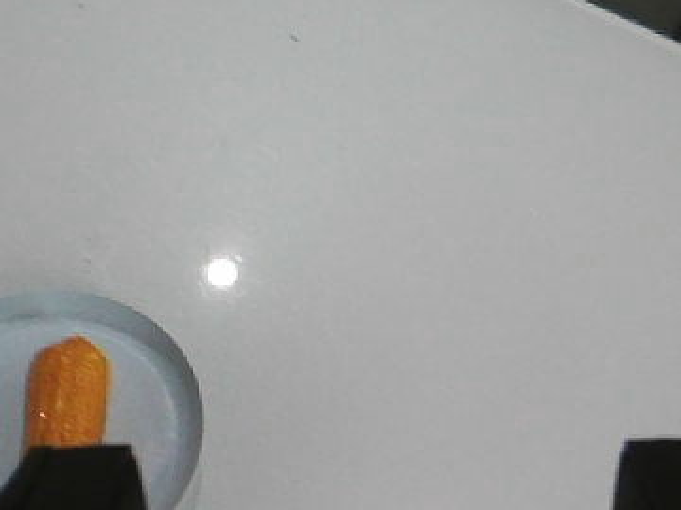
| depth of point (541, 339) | 63 centimeters. |
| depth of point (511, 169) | 70 centimeters. |
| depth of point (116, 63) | 69 centimeters. |
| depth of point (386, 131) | 70 centimeters. |
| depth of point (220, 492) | 55 centimeters. |
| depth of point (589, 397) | 62 centimeters. |
